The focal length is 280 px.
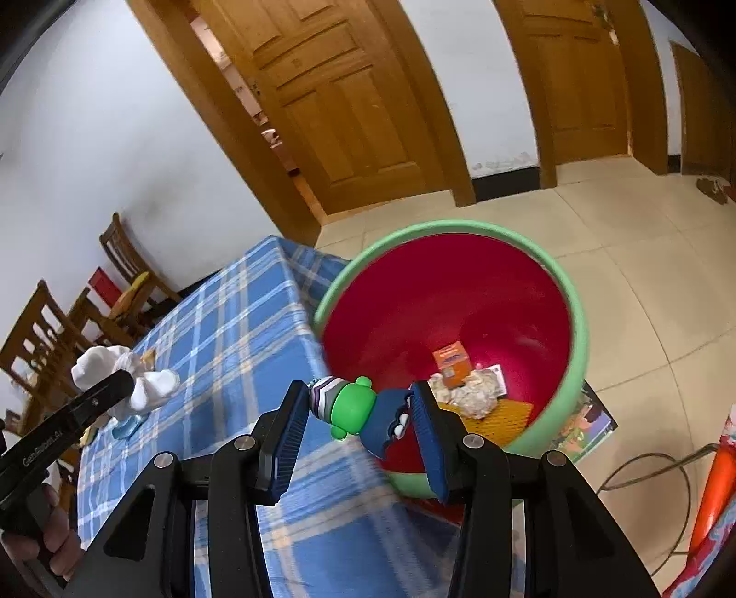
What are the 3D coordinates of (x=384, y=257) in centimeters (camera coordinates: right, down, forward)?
(2.4, -6.1, 29.7)

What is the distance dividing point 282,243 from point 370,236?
98.2cm

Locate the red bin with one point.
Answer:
[577,322]

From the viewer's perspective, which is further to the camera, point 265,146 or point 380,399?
point 265,146

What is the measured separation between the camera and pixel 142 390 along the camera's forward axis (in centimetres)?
13.9

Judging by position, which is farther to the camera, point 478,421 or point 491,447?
point 478,421

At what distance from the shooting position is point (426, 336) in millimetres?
393

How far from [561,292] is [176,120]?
5.132 ft

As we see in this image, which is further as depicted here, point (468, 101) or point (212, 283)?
point (468, 101)

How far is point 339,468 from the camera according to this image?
0.147m

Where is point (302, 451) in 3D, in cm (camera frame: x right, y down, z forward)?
(-3.7, 8.6, 16.3)

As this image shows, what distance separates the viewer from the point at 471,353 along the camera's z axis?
41.0 cm

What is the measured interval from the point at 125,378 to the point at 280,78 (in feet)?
5.141

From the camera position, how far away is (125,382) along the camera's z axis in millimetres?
138

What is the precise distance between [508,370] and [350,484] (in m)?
0.321

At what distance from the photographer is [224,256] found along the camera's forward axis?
1579 mm

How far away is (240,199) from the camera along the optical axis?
1.280m

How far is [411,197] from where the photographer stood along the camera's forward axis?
57.46 inches
